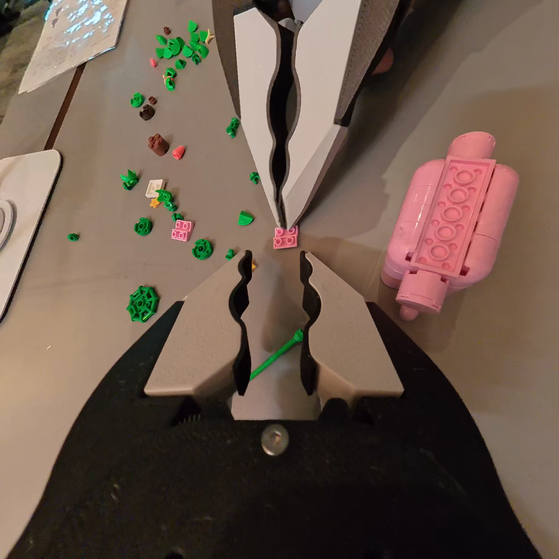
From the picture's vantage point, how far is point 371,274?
0.139 metres

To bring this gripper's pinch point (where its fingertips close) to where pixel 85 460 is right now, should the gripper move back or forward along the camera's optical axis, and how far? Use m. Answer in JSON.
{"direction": "back", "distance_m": 0.103}

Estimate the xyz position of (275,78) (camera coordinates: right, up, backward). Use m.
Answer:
(-0.002, 0.097, -0.113)

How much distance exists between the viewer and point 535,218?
0.390ft

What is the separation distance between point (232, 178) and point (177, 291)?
0.332ft

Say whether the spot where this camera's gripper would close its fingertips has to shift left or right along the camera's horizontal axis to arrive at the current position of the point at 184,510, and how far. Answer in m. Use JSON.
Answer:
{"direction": "left", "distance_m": 0.017}

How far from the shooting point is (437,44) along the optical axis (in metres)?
0.159

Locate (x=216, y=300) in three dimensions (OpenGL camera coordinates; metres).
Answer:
(-0.026, -0.008, -0.096)

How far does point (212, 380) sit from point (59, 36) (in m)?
0.615

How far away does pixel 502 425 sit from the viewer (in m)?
0.105

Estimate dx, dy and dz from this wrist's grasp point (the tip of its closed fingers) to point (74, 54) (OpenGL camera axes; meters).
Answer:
(-0.296, 0.311, -0.186)

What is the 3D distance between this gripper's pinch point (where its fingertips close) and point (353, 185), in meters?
0.069

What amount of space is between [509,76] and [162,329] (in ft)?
0.758

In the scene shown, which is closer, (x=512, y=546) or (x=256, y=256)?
(x=512, y=546)

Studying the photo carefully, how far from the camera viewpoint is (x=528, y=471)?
0.099 m

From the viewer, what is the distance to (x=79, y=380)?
192mm

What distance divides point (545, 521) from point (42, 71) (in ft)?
2.243

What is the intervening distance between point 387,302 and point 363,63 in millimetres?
109

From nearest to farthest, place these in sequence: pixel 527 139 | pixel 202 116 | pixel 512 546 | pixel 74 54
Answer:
pixel 512 546 → pixel 527 139 → pixel 202 116 → pixel 74 54

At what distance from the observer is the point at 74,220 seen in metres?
0.249

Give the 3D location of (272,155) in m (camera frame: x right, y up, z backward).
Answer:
(-0.004, 0.068, -0.129)

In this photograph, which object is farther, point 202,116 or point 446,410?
point 202,116

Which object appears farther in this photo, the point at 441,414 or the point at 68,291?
the point at 68,291

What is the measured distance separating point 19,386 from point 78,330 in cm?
8.0

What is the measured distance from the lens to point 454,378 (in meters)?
0.114

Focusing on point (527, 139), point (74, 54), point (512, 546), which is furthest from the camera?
point (74, 54)

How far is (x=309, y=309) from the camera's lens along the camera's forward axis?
110 millimetres
